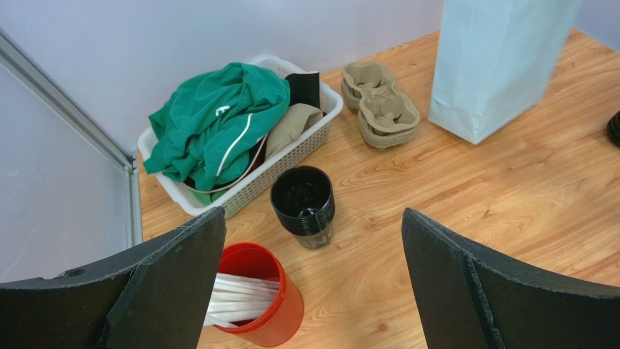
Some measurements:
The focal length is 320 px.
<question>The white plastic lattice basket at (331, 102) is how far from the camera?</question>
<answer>I'd estimate 61.0 cm.</answer>
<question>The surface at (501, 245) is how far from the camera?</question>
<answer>I'd estimate 50.6 cm.</answer>
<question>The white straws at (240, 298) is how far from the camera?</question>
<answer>I'd estimate 38.9 cm.</answer>
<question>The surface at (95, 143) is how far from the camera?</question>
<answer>I'd estimate 68.7 cm.</answer>
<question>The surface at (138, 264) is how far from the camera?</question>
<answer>I'd estimate 8.0 cm.</answer>
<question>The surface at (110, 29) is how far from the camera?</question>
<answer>I'd estimate 56.5 cm.</answer>
